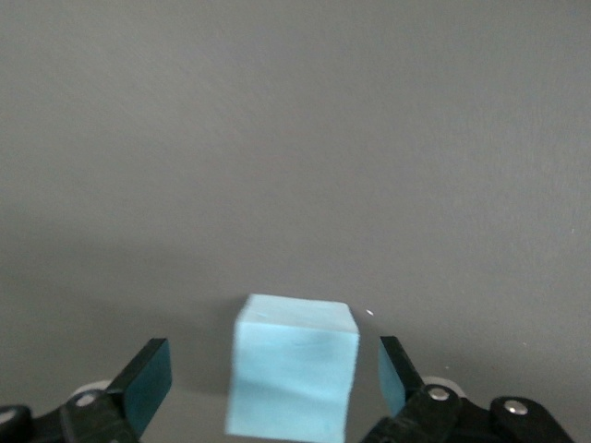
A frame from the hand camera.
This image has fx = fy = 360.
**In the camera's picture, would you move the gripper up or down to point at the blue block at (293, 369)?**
Down from the camera's view.

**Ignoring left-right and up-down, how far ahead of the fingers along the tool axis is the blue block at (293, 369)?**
The blue block at (293, 369) is 1.9 cm ahead.

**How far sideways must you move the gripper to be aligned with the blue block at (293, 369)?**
0.8 cm right, roughly.

